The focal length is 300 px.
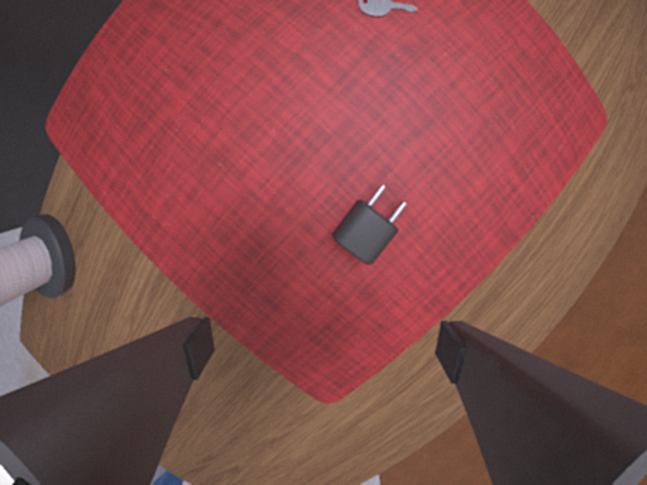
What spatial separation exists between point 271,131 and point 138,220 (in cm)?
13.5

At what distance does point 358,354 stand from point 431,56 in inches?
9.80

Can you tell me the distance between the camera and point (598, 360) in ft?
1.145

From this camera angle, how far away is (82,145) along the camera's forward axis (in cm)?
20.7

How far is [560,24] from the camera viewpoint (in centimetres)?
16.8

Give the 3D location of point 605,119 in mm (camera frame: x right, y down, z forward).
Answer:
(279, -122, 186)

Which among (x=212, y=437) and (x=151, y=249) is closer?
(x=151, y=249)

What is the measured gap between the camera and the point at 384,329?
0.240 meters

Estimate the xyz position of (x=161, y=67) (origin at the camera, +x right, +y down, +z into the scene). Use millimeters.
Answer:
(-132, -142, 192)

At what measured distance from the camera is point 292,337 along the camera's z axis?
9.59 inches

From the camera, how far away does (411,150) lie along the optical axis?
0.206m

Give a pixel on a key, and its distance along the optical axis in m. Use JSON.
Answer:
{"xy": [382, 8], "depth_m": 0.176}

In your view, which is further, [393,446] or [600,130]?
[393,446]

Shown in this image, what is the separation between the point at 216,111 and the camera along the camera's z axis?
7.94 inches

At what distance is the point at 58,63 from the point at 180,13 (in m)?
0.334

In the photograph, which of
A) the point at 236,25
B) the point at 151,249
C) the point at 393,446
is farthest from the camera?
the point at 393,446

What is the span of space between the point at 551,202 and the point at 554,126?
0.220 ft

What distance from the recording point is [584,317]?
1.420 ft

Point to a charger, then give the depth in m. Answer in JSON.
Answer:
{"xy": [367, 229], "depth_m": 0.197}
